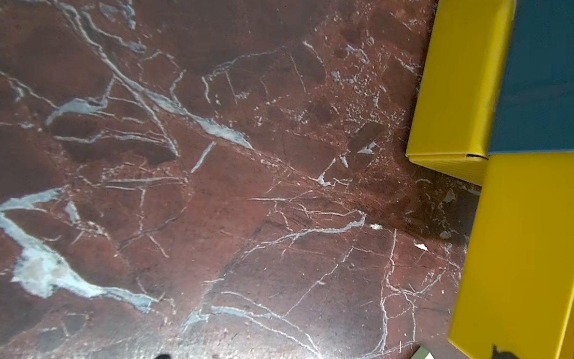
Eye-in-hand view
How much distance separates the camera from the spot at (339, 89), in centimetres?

23

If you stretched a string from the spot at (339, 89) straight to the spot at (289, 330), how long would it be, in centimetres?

16

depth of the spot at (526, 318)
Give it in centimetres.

13

